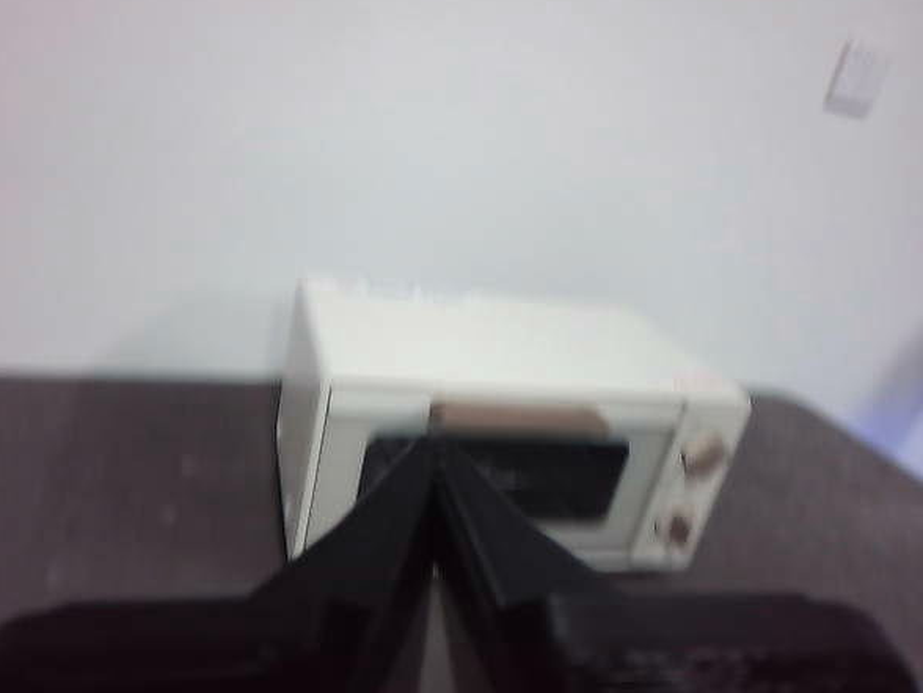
- the oven @ [507, 425] sideways correction (centimeters; positive means left): -5
- fingertip approach offset of the oven @ [507, 425] (centimeters): 36
